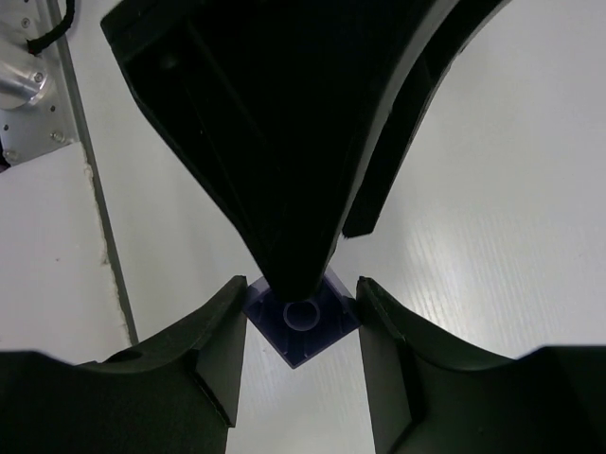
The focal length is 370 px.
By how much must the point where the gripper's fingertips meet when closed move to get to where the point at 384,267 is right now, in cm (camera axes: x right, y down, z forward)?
(6.7, 0.9, 17.1)

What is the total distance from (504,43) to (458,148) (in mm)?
93

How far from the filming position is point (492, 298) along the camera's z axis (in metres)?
0.303

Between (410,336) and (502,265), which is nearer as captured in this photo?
(410,336)

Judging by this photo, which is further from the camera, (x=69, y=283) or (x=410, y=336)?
(x=69, y=283)

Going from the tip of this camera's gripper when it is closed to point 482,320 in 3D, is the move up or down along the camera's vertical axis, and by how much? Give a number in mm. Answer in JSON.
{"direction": "down", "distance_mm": 51}

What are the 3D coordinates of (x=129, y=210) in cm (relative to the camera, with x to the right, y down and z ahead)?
(-17.9, -2.1, 36.8)

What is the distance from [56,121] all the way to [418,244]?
1.241 ft

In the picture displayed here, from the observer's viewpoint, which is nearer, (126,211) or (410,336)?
(410,336)

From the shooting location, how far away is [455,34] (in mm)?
117

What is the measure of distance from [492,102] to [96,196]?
382 mm

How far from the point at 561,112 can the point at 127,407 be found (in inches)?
13.84

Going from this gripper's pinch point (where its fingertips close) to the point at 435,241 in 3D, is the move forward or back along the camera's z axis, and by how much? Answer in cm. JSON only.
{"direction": "forward", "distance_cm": 16.3}

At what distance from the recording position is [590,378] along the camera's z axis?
33 millimetres

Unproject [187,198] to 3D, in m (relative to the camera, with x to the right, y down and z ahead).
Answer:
(-0.117, -0.032, 0.356)

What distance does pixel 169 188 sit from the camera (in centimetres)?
36.0

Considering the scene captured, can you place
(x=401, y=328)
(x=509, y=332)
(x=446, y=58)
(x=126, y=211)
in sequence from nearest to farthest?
(x=401, y=328) → (x=446, y=58) → (x=509, y=332) → (x=126, y=211)

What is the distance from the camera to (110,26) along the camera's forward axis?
8.1 centimetres

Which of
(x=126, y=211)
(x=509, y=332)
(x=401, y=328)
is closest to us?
(x=401, y=328)

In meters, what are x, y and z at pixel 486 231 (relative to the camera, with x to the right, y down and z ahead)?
(0.144, 0.000, 0.304)

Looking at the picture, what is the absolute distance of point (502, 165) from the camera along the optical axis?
0.301 m

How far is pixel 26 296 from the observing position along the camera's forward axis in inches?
15.23

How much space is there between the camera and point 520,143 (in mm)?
299

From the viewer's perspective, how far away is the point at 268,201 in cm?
10.0

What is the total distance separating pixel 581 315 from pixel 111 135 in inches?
17.80

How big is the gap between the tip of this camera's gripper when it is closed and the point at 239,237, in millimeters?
207

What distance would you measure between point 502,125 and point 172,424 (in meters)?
0.322
